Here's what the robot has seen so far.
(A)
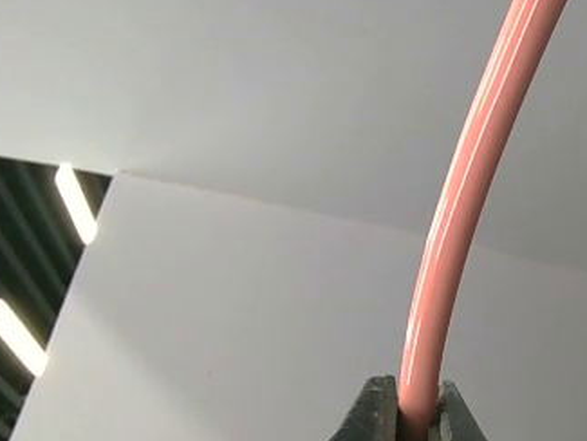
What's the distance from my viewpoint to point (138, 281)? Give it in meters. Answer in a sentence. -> Its depth is about 1.046 m.
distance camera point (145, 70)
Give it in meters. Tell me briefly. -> Close to 0.940 m.
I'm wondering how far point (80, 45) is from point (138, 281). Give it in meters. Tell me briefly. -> Looks like 0.315 m.
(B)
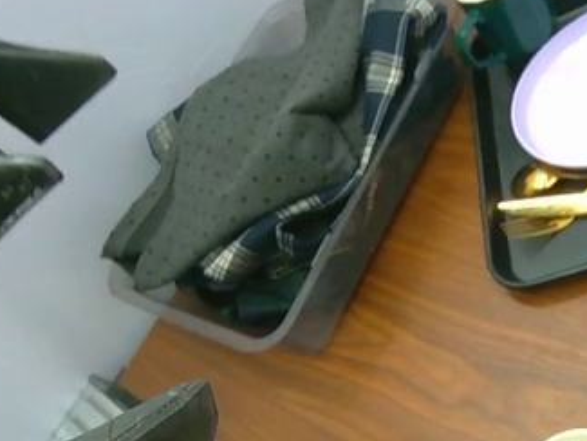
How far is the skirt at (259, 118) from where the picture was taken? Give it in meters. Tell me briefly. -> Approximately 0.732 m.
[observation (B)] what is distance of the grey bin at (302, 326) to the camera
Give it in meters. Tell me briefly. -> 0.652 m, roughly.
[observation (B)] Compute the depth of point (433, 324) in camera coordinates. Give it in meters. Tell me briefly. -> Approximately 0.641 m.
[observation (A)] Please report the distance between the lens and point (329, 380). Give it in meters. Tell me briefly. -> Maybe 0.966 m.
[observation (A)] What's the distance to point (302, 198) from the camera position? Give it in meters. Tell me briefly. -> Roughly 1.084 m.
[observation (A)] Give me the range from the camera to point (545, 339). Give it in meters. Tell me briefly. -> Approximately 1.002 m.
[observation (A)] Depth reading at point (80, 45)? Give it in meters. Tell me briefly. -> Looks like 0.928 m.
